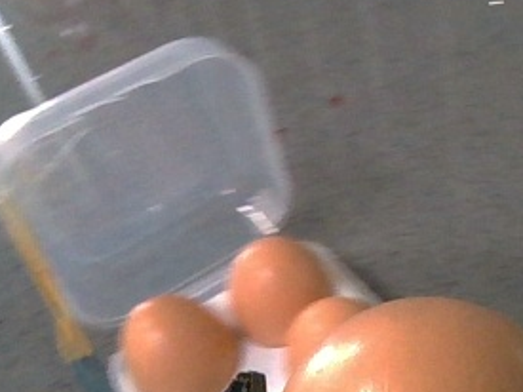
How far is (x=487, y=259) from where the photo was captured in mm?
339

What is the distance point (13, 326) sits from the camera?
394 millimetres

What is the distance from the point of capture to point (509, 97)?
43.3 cm

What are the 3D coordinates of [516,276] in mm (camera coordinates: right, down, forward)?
(113, 36, 326)

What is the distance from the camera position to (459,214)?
1.211ft

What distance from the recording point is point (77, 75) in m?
0.59

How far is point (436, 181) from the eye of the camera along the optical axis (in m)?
0.39

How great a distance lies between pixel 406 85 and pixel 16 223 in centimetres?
28.3

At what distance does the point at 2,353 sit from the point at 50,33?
14.32 inches

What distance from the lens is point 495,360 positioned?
83mm

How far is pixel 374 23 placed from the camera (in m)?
0.55

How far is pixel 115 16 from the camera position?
2.174 feet

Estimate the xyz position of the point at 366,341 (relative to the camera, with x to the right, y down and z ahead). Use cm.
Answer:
(1.2, 1.7, 8.7)

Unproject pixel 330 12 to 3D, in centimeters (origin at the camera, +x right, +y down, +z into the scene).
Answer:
(5.3, -13.9, 57.7)
